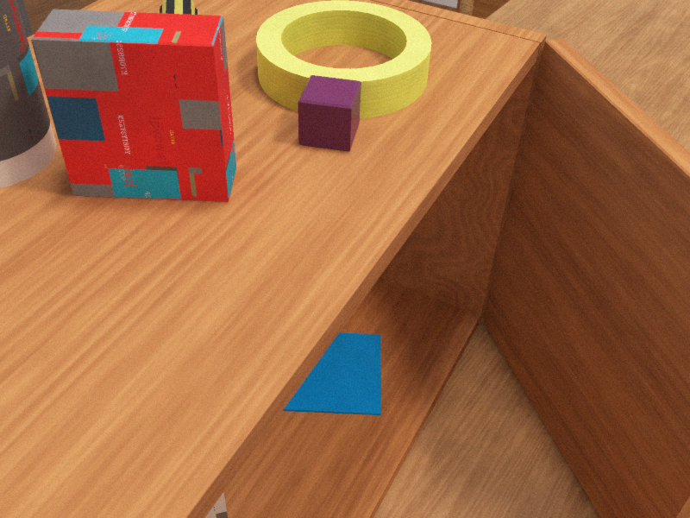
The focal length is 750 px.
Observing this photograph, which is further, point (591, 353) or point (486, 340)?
point (486, 340)

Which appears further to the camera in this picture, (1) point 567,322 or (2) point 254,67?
(1) point 567,322

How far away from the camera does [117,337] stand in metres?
0.305

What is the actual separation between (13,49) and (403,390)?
1.315 ft

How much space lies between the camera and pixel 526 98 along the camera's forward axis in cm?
53.6

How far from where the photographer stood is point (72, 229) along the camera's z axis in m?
0.353

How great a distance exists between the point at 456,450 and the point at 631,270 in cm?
21.7

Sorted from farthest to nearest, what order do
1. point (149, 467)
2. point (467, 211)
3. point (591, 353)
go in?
point (467, 211) → point (591, 353) → point (149, 467)

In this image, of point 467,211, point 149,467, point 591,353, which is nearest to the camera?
point 149,467

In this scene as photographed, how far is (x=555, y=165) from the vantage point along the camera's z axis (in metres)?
0.526

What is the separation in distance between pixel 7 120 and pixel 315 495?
0.339 meters

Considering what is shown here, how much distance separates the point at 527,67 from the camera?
0.497 m

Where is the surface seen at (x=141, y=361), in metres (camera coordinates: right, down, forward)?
(-0.080, 0.040, 0.297)

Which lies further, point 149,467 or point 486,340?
point 486,340

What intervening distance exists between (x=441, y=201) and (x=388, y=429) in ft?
0.631

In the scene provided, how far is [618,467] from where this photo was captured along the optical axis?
0.520 metres

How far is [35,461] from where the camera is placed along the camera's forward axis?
0.263 m

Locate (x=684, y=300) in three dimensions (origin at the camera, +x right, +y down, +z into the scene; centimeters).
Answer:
(19.1, 2.4, 42.2)

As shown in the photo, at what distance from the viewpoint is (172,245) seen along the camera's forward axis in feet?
1.138

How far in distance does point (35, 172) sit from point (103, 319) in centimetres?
11.5

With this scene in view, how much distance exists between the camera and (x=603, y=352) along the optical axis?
1.681 ft

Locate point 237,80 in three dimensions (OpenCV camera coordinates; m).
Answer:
(-0.066, -0.109, 0.459)

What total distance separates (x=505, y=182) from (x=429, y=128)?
181 mm
